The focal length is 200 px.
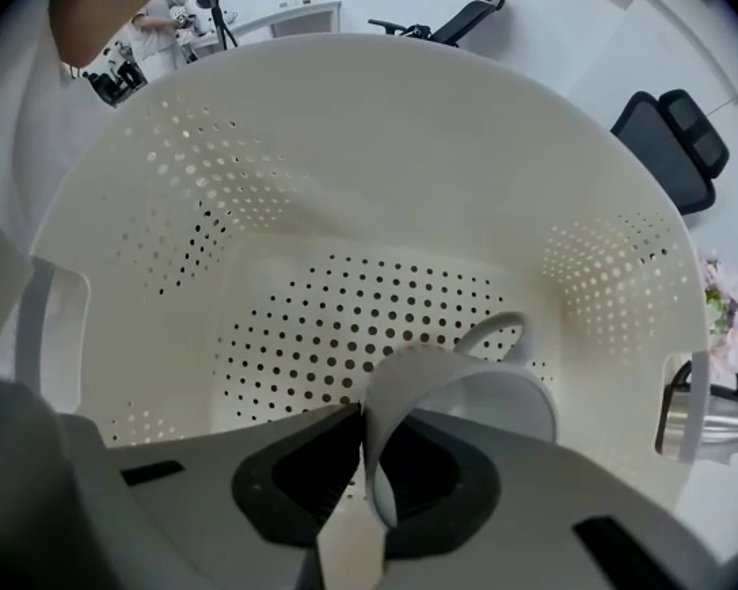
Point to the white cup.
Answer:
(472, 396)

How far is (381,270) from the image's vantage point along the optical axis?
7.88 inches

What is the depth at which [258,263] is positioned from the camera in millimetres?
194

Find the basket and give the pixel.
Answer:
[337,114]

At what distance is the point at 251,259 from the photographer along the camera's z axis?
0.194 meters

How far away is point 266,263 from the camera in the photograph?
19.5 centimetres

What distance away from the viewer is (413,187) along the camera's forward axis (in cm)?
14.2

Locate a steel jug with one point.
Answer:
(703, 413)
